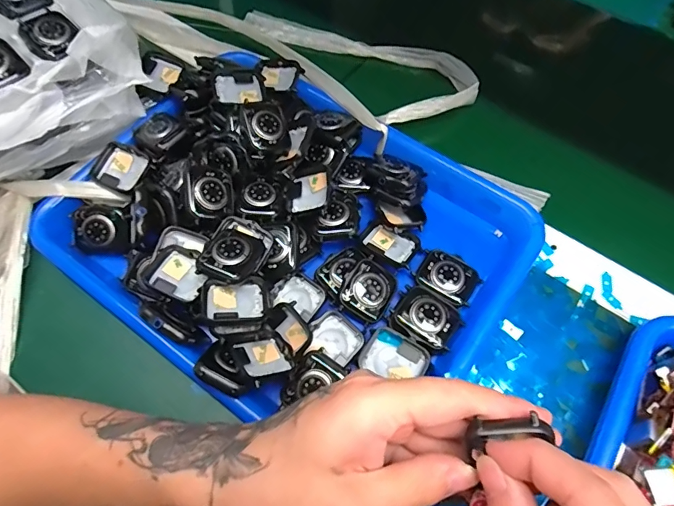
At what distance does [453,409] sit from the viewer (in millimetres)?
185

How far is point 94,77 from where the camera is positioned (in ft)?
1.138

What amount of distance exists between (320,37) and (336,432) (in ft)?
1.355

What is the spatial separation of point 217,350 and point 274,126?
179 millimetres

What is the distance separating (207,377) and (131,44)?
10.83 inches

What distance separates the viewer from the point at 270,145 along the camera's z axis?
1.138 ft

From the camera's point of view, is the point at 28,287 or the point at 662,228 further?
the point at 662,228

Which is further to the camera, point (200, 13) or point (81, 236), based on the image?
point (200, 13)

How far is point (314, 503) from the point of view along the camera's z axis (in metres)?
0.178

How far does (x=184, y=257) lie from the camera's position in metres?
0.323

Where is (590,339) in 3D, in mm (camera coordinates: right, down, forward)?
(187, 64, 321)

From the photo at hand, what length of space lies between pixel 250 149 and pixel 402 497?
0.263 meters

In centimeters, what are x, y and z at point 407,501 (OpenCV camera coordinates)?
(3.0, 10.7, 18.6)

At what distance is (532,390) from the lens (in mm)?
307

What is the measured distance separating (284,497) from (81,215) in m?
0.267

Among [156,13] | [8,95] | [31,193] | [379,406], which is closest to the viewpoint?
[379,406]

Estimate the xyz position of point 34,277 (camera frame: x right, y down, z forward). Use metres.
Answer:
(-0.235, 0.019, 0.339)

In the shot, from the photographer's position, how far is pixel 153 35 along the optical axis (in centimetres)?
44.6

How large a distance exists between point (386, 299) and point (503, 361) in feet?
0.311

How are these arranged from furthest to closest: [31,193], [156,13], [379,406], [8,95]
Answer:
1. [156,13]
2. [31,193]
3. [8,95]
4. [379,406]

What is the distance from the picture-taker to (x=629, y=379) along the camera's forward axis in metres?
0.280

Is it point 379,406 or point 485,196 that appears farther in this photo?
point 485,196

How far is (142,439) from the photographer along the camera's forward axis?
0.703ft
